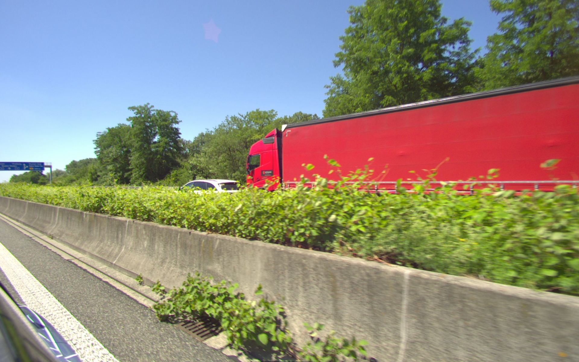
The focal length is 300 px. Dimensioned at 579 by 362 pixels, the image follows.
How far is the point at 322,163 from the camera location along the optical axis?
1462 centimetres

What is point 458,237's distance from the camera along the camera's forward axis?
2252 millimetres

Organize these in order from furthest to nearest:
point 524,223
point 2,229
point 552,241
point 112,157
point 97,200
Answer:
point 112,157, point 2,229, point 97,200, point 524,223, point 552,241

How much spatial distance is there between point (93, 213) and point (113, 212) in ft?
1.50

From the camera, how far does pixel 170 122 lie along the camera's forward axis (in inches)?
2209

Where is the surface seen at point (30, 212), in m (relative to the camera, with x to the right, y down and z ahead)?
(-9.62, 1.19, 11.37)

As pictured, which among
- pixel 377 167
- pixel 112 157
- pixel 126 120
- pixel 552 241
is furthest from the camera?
pixel 112 157

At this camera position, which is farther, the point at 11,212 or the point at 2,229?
the point at 11,212

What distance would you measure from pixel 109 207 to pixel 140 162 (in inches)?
2091

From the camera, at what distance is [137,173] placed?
197 feet

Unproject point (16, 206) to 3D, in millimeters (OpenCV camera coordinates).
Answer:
(-12061, 1170, 13531)

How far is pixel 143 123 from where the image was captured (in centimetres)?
5567

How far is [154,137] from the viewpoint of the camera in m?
56.6

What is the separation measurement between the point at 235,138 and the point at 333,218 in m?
41.7

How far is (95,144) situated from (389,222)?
80334mm

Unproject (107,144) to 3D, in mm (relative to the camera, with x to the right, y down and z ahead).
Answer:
(-37794, -7281, 63954)

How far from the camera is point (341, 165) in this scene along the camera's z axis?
3.33 m

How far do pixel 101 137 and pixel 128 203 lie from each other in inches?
2970

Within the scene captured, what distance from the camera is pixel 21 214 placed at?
40.5 feet

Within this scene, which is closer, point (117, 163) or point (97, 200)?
point (97, 200)

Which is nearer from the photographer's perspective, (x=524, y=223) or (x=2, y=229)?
(x=524, y=223)

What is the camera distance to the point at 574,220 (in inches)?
82.1

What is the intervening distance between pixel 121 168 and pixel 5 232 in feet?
203
